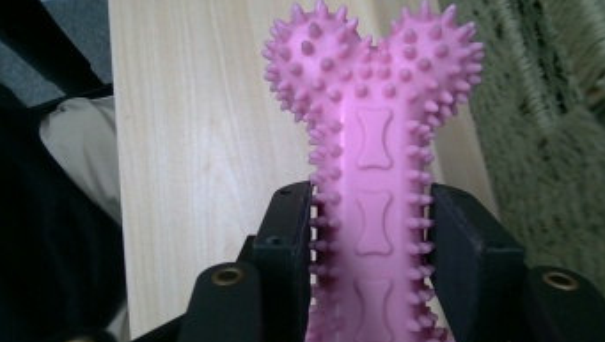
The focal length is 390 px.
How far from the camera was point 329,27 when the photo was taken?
0.277 feet

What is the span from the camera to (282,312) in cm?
6.7

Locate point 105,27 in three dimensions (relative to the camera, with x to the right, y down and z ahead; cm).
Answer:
(-58.6, -42.9, 120.9)

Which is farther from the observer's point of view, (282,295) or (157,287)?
(157,287)

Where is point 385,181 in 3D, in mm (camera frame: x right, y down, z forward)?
(17, 2, 78)

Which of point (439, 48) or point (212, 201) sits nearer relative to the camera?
point (439, 48)

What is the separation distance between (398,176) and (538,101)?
0.113m

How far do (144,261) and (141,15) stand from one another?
183 millimetres

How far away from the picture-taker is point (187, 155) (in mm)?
261

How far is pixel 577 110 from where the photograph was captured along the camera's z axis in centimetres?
12.6

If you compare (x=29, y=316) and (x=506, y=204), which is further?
(x=29, y=316)

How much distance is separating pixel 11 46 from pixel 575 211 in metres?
0.586

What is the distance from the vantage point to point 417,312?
73 mm

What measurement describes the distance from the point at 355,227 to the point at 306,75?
0.035 metres

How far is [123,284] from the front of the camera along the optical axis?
345 millimetres

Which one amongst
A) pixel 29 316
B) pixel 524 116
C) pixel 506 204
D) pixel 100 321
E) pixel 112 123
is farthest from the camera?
pixel 112 123

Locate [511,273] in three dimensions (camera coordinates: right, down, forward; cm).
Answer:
(3.5, 1.7, 6.2)

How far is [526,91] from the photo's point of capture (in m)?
0.162

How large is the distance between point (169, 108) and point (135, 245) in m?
0.094

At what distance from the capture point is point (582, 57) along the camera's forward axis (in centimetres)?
11.8

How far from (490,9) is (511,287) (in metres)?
0.168

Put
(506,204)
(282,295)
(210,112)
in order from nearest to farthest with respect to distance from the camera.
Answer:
(282,295) < (506,204) < (210,112)

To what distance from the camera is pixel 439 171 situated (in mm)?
225
